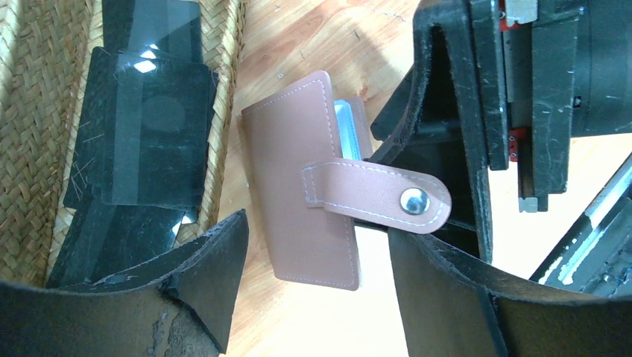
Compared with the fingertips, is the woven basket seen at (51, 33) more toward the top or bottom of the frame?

The woven basket seen at (51, 33) is closer to the top edge than the fingertips.

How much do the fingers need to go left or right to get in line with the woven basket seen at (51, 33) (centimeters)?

Probably 12.7 centimeters to the left.

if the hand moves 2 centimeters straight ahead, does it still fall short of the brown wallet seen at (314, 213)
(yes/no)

No.

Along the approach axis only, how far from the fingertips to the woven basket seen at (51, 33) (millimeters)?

Estimated 69 millimeters.

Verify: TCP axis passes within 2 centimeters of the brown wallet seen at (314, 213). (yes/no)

Yes.

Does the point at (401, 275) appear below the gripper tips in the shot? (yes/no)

Yes.

